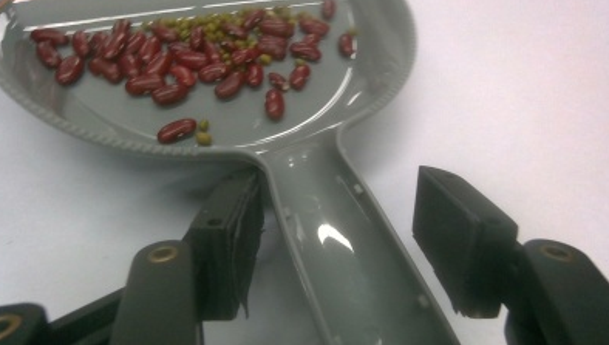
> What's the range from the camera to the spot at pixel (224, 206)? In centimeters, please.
7.8
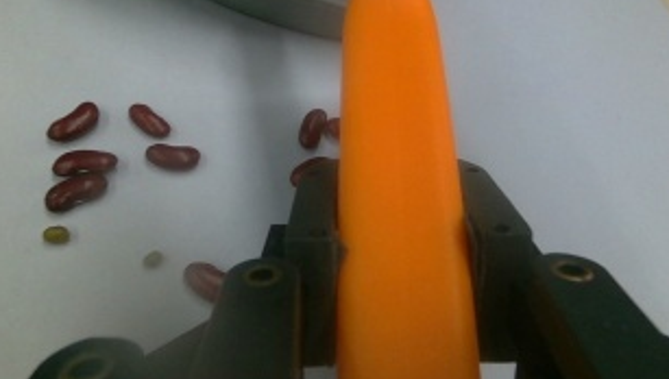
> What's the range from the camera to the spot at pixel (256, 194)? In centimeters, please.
14.7
